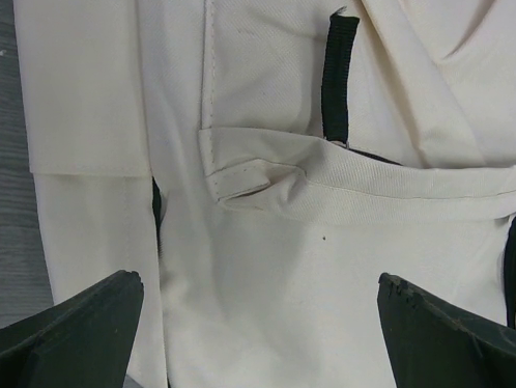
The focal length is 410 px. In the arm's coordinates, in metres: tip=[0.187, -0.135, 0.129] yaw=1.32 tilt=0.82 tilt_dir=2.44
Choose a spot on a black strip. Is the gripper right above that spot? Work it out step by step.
Black strip: pixel (342, 26)
Going straight down, the gripper lands at: (200, 245)
Error right in the image ~ 0.036 m
Error up in the image ~ 0.094 m
Image right, in the arm's axes = (cos(yaw), sin(yaw)) = (cos(1.32), sin(1.32)) = (0.248, 0.969)
Image up, in the arm's axes = (-sin(yaw), cos(yaw)) = (-0.969, 0.248)
Move = error right * image right + error up * image up = 0.036 * (0.248, 0.969) + 0.094 * (-0.969, 0.248) = (-0.082, 0.058) m
New position = tip + move = (0.187, -0.135) + (-0.082, 0.058) = (0.105, -0.077) m
Length of the move = sqrt((-0.082)**2 + 0.058**2) = 0.100 m
Lined up (within 0.02 m)? 0.100 >= 0.02, so no
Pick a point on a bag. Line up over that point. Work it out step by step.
Bag: pixel (197, 86)
Going straight down, the gripper lands at: (200, 245)
Error right in the image ~ -0.010 m
Error up in the image ~ 0.075 m
Image right, in the arm's axes = (cos(yaw), sin(yaw)) = (cos(1.32), sin(1.32)) = (0.248, 0.969)
Image up, in the arm's axes = (-sin(yaw), cos(yaw)) = (-0.969, 0.248)
Move = error right * image right + error up * image up = -0.010 * (0.248, 0.969) + 0.075 * (-0.969, 0.248) = (-0.075, 0.009) m
New position = tip + move = (0.187, -0.135) + (-0.075, 0.009) = (0.112, -0.126) m
Length of the move = sqrt((-0.075)**2 + 0.009**2) = 0.076 m
Lined up before moving (within 0.02 m)? 0.076 >= 0.02, so no
